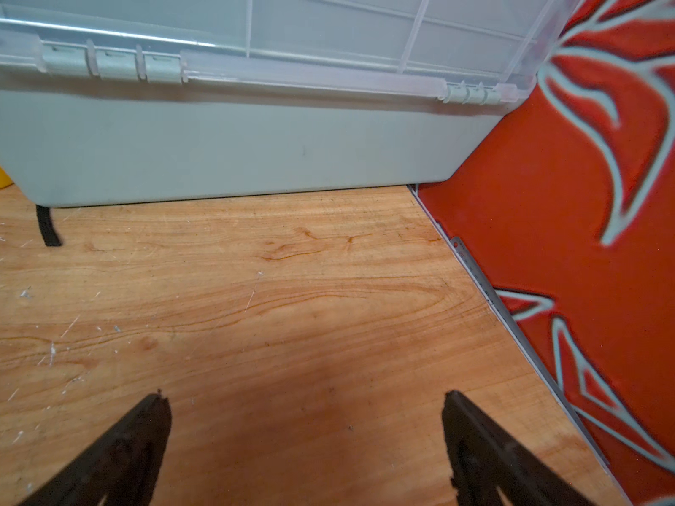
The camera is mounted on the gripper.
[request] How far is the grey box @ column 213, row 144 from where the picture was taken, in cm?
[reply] 18.9 cm from the camera.
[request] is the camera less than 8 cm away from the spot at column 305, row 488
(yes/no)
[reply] no
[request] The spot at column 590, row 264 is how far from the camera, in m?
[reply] The spot at column 590, row 264 sits about 0.246 m away.
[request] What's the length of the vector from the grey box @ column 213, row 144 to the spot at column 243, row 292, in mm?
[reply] Roughly 99 mm.
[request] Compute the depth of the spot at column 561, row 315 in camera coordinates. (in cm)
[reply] Estimated at 26.4 cm.
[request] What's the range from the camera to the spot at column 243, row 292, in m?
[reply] Roughly 0.194 m from the viewpoint.
